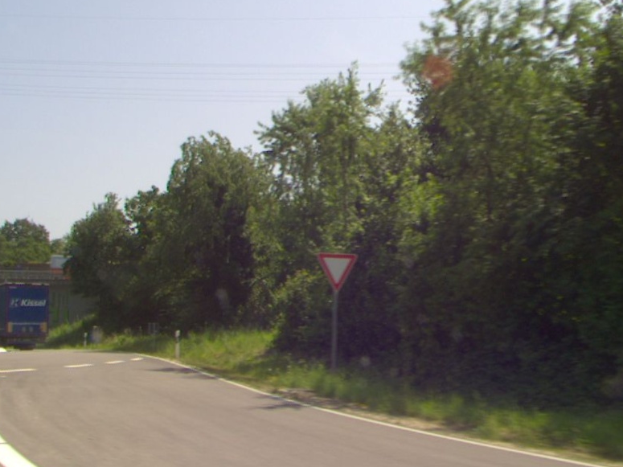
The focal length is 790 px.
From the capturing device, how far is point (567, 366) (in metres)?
14.7

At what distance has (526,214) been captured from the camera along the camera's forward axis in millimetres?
15079

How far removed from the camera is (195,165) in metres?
43.4

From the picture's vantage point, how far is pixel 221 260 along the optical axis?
45048 millimetres

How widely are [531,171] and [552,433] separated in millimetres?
8220

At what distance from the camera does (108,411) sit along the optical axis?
1151 cm

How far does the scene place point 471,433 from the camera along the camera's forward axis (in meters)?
10.2

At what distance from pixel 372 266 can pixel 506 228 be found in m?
7.04

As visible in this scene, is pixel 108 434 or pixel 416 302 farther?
pixel 416 302

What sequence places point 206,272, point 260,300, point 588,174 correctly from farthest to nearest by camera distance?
1. point 206,272
2. point 260,300
3. point 588,174

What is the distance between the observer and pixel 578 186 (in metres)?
14.5

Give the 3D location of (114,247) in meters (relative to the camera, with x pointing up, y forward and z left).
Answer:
(-1.22, 67.37, 16.59)

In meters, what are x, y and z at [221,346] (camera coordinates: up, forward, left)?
(-4.05, 29.28, 3.34)

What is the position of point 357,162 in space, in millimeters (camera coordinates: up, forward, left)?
(1980, 23237, -1362)

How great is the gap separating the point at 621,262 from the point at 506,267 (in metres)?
2.41

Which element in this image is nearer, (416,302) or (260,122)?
(416,302)

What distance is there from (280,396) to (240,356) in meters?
12.9

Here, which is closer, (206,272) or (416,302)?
(416,302)

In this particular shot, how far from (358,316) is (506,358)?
5.94 metres

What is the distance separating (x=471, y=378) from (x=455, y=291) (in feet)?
6.85

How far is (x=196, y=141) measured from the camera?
139ft

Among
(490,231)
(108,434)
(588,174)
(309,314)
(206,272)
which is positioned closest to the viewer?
(108,434)

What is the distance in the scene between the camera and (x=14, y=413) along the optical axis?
1088cm
